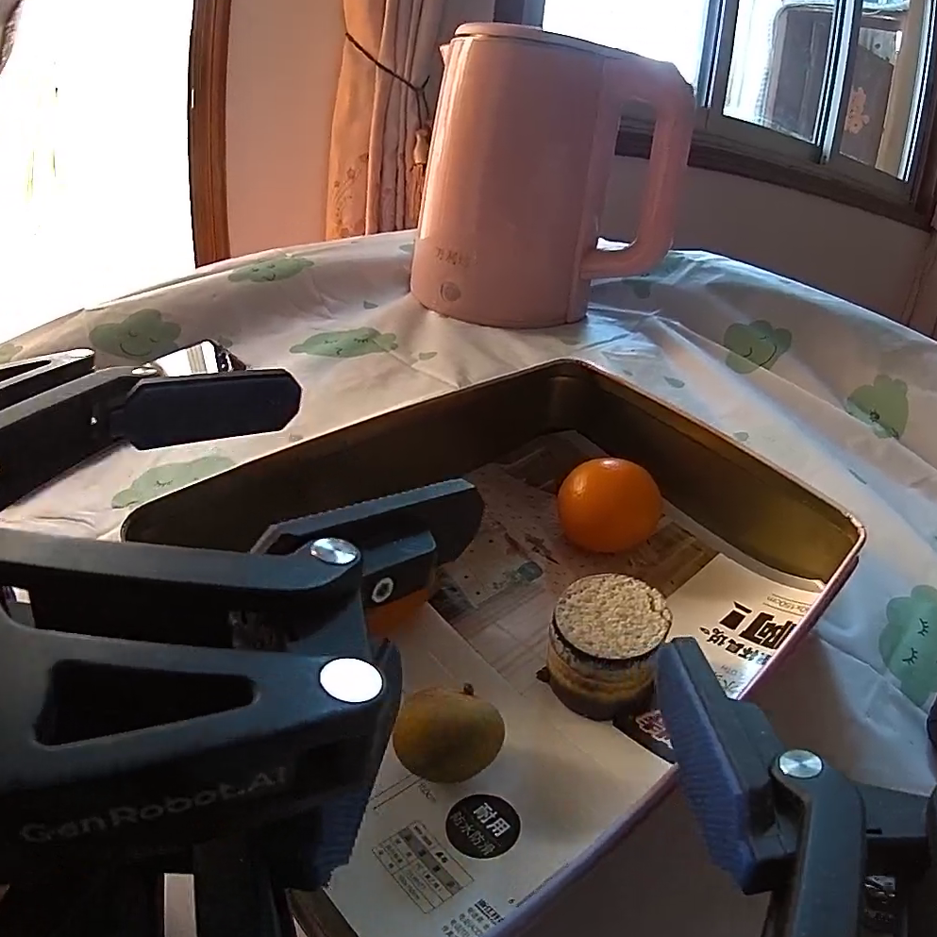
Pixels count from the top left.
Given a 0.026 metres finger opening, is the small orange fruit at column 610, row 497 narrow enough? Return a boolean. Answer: false
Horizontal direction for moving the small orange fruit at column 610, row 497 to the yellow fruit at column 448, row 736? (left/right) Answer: left
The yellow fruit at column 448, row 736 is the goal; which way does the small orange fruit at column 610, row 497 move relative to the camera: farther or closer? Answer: closer
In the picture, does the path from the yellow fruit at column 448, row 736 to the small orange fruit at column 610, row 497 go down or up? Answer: up
